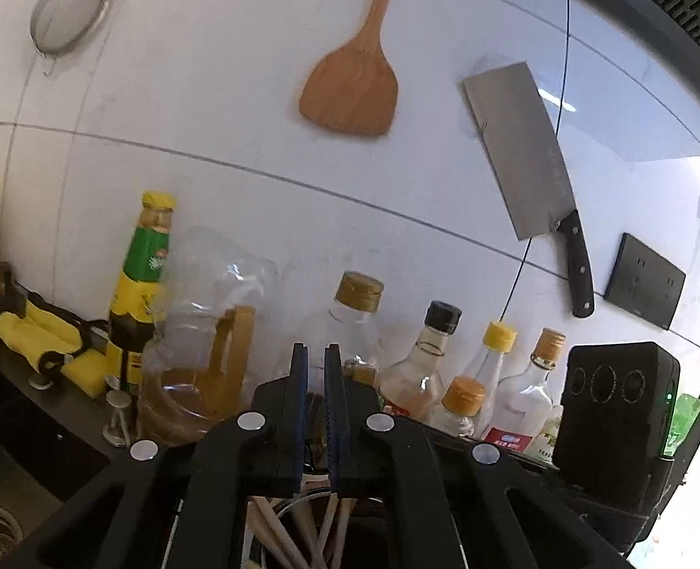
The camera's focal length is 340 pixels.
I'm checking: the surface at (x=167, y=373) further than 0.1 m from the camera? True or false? true
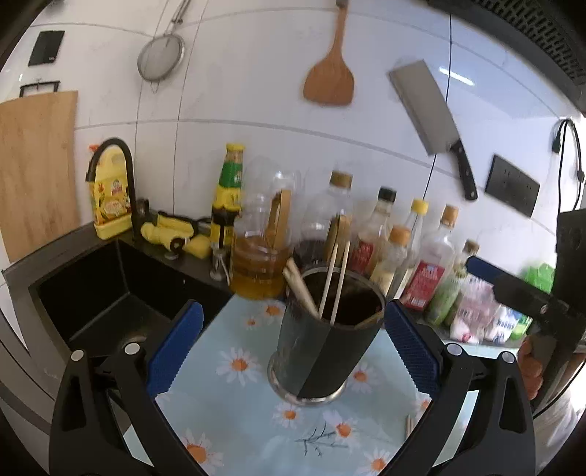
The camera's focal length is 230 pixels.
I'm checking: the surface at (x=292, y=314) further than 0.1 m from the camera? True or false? true
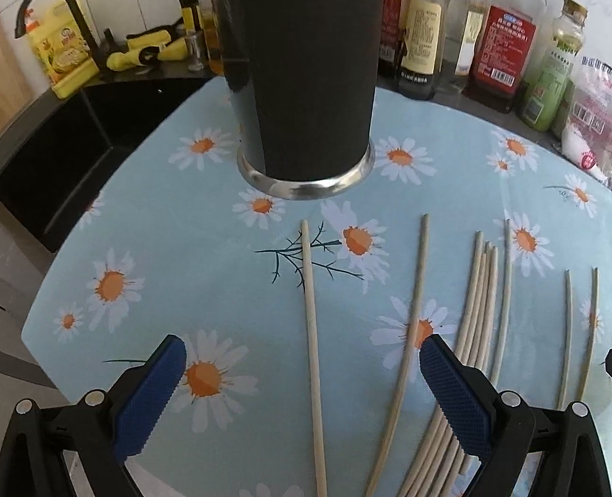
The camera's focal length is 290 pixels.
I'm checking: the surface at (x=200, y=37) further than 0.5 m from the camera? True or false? false
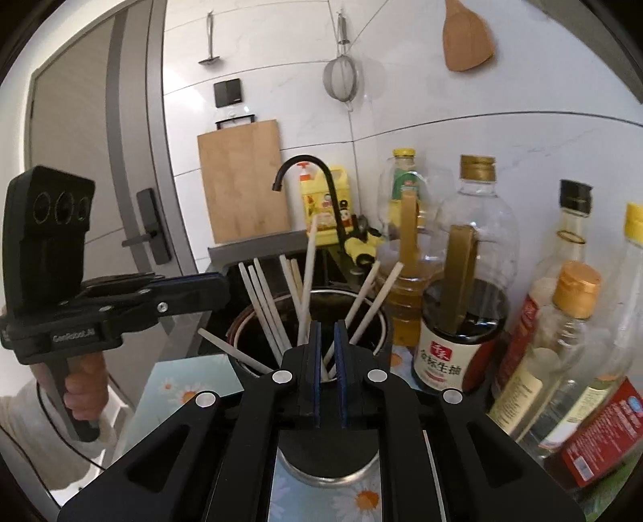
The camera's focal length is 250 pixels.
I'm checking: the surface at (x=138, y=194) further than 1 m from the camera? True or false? false
